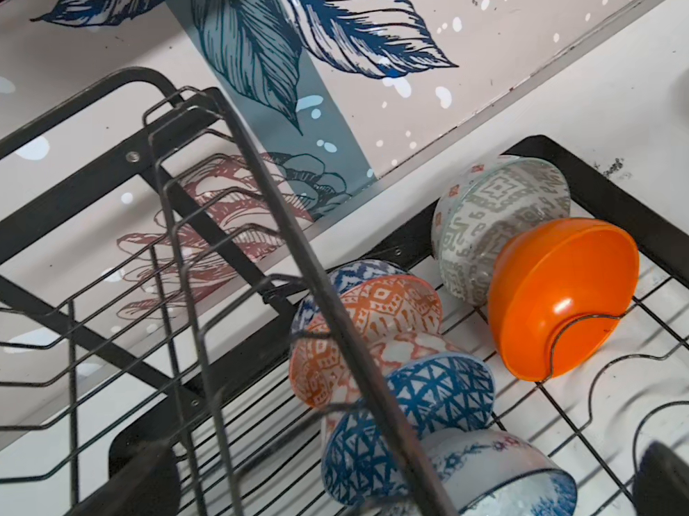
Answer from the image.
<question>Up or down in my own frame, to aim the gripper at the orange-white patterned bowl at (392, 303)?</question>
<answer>down</answer>
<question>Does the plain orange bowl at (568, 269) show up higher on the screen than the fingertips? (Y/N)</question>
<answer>Y</answer>
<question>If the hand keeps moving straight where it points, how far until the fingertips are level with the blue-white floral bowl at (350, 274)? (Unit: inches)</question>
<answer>7.7 in</answer>
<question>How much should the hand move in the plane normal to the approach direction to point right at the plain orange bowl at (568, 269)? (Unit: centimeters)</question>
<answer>11.3 cm to the right / 9.1 cm down</answer>
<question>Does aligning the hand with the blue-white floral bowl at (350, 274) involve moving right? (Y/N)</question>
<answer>N</answer>
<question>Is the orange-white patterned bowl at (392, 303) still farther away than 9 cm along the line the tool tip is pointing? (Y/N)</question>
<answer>Y</answer>
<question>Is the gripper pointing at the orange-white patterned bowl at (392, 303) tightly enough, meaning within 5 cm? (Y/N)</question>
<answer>N</answer>
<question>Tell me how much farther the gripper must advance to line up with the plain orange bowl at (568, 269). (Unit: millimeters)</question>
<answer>194 mm</answer>
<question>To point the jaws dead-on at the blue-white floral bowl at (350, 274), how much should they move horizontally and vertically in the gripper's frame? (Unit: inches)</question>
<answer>1.2 in to the left / 3.7 in down</answer>
